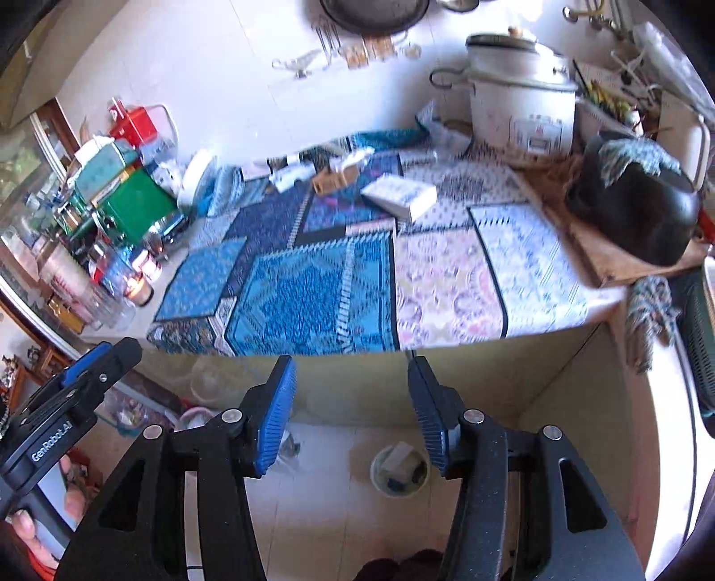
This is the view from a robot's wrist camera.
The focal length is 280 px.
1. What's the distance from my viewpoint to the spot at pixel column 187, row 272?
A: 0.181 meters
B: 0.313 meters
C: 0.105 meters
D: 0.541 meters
D
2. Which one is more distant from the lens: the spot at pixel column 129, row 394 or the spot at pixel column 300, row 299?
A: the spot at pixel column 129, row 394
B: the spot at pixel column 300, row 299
A
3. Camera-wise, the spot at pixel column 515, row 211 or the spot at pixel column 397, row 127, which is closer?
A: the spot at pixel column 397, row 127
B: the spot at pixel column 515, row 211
B
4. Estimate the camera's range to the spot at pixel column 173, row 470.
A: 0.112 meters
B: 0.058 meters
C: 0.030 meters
B
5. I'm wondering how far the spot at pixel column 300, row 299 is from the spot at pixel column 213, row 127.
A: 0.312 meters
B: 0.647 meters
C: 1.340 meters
B
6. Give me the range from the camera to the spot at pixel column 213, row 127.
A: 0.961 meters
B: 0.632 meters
B
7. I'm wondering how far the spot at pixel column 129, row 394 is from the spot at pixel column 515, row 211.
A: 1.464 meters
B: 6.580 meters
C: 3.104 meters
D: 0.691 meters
A
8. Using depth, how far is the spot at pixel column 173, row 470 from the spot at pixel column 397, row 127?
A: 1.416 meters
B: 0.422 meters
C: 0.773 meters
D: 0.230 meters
C
